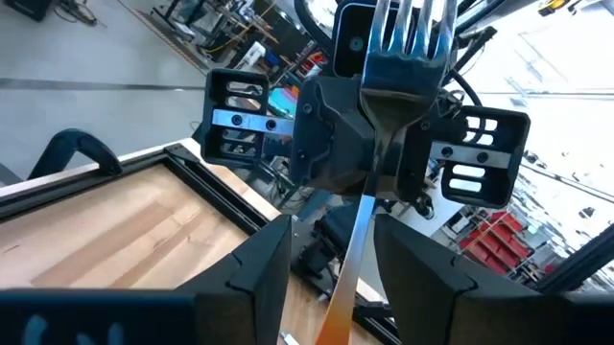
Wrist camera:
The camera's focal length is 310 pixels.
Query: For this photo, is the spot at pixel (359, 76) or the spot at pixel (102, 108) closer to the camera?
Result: Looks like the spot at pixel (359, 76).
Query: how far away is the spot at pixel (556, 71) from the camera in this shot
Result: The depth is 3471 millimeters.
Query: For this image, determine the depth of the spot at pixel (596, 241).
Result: The camera is 553 millimeters from the spot at pixel (596, 241).
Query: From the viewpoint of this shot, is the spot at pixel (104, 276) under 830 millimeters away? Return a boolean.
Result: True
